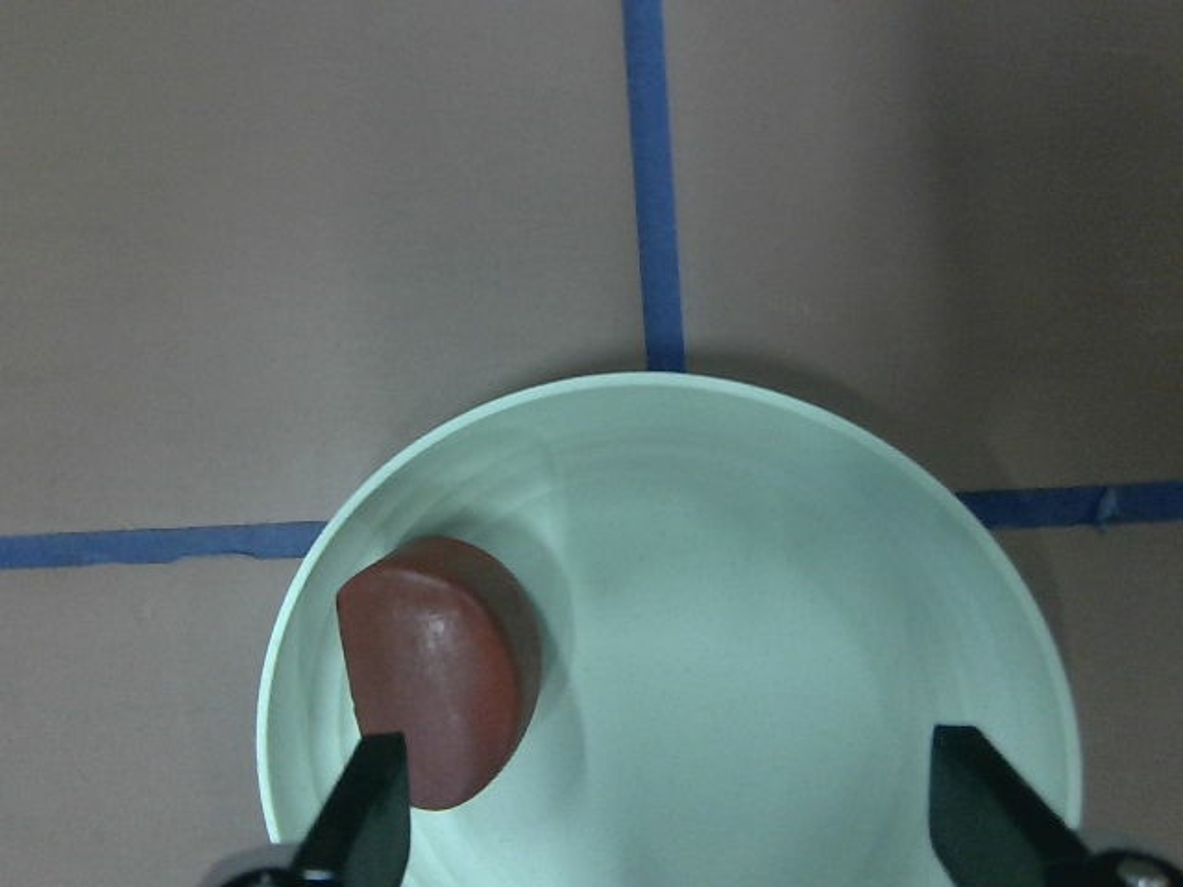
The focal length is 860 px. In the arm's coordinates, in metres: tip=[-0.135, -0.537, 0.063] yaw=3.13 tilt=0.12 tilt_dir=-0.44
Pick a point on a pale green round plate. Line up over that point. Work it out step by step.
Pale green round plate: at (769, 601)
Going straight down, the gripper lands at: (672, 648)
Error right in the image ≈ 0.025 m
Error up in the image ≈ 0.012 m
Image right, in the arm's axes = (cos(yaw), sin(yaw)) = (cos(3.13), sin(3.13)) = (-1.000, 0.012)
Image up, in the arm's axes = (-sin(yaw), cos(yaw)) = (-0.012, -1.000)
Move = error right · image right + error up · image up = 0.025 · (-1.000, 0.012) + 0.012 · (-0.012, -1.000) = (-0.025, -0.012) m
Target = tip + move = (-0.135, -0.537) + (-0.025, -0.012) = (-0.160, -0.549) m
Distance to move = √((-0.025)² + (-0.012)²) = 0.028 m
Lined up before the move (within 0.02 m)? 0.028 ≥ 0.02, so no
